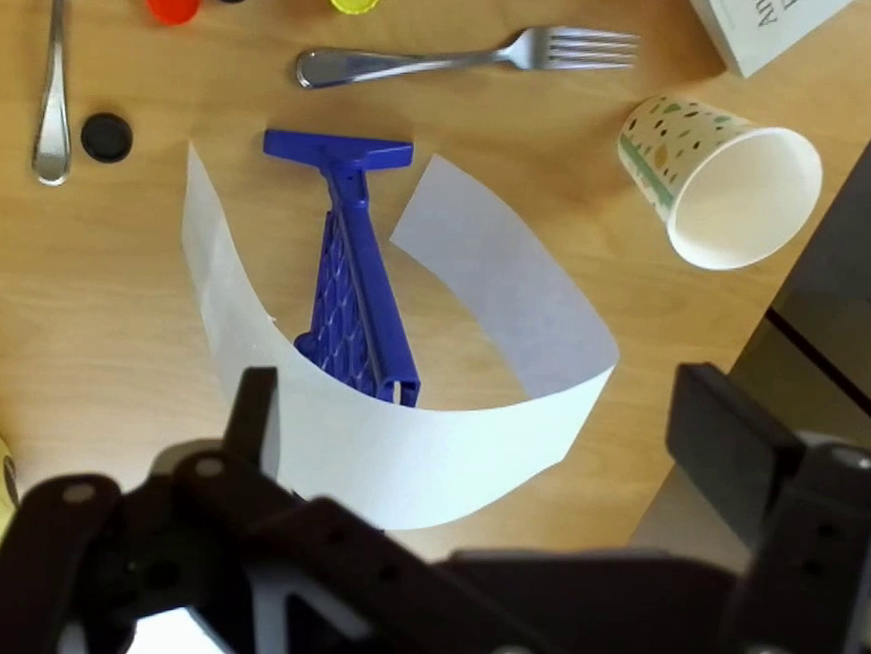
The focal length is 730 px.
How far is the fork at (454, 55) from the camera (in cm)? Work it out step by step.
Real size: about 21.6 cm
Endpoints: (297, 66), (636, 43)
Size in the image = sqrt((636 - 297)^2 + (66 - 43)^2) = 340 px
Depth = focal length * real size / size in the image = 730 * 21.6 / 340 = 46.4 cm
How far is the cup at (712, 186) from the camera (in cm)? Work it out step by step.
Real size: about 8.6 cm
Endpoints: (689, 262), (735, 115)
Size in the image = sqrt((735 - 689)^2 + (262 - 115)^2) = 154 px
Depth = focal length * real size / size in the image = 730 * 8.6 / 154 = 40.8 cm
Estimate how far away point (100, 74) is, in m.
0.447
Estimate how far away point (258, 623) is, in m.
0.098
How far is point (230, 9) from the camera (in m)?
0.434
